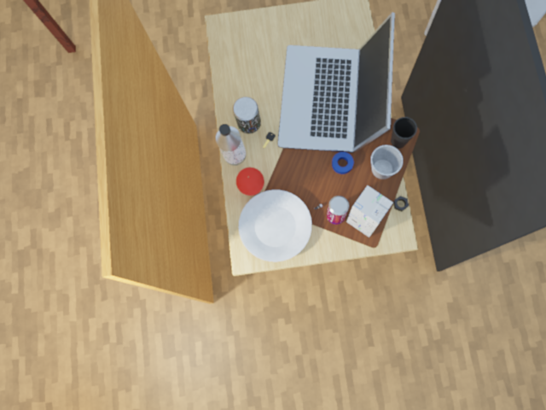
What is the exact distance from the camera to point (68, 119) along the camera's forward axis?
2.547 m

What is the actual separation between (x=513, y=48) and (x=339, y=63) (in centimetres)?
50.6

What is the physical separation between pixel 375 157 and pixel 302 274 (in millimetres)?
963

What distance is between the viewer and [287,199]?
146.7cm

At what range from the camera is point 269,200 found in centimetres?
147.4

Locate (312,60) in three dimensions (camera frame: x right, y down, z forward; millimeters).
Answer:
(124, -453, 1572)

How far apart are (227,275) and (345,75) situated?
1.134m

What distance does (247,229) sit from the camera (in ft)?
4.778

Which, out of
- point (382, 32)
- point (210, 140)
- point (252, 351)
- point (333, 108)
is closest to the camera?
point (382, 32)

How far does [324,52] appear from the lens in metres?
1.576

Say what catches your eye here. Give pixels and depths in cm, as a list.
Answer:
- bottle [230, 144]: 137.0 cm
- can [337, 209]: 132.9 cm
- box [368, 211]: 126.3 cm

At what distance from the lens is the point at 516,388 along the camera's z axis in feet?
6.946

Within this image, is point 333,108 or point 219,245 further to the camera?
point 219,245

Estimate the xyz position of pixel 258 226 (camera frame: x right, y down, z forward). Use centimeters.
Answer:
(-4.3, 6.3, 146.4)

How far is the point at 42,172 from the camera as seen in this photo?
8.164 ft

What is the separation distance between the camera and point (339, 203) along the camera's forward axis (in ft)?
4.371

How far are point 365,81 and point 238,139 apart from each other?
1.393 ft

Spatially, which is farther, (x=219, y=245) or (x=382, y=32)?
(x=219, y=245)
